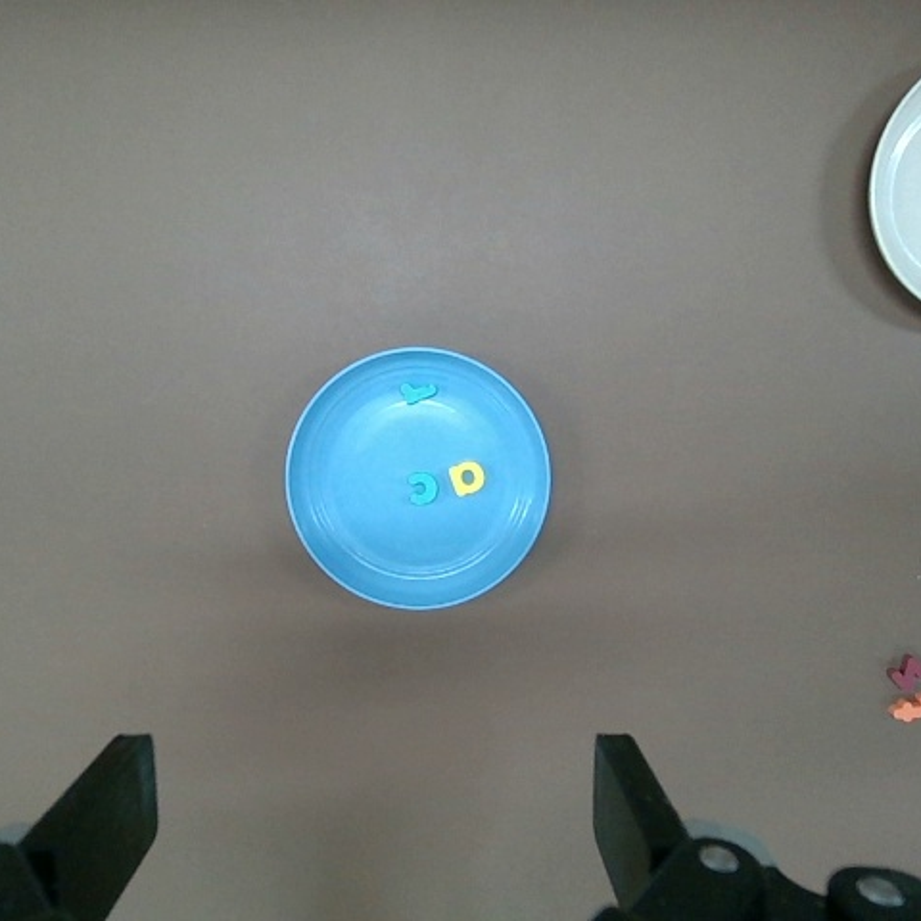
Q: in the gripper's frame, how should the end effector translate to align with the blue plate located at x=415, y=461?
1) right by 0 cm, up by 3 cm
2) right by 0 cm, down by 3 cm
1
From the fingertips, how far forward (along the gripper axis) is the blue plate?
1) 41 cm
2) 20 cm
1
